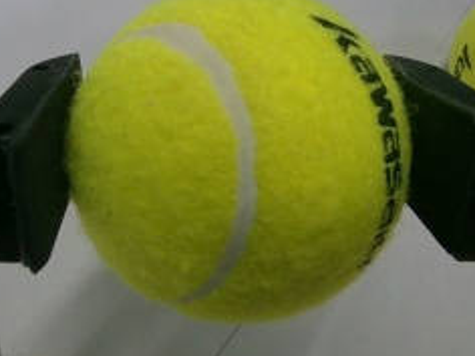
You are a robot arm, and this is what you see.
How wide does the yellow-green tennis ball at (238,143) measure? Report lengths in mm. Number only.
64
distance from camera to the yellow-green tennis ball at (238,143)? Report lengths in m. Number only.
0.072
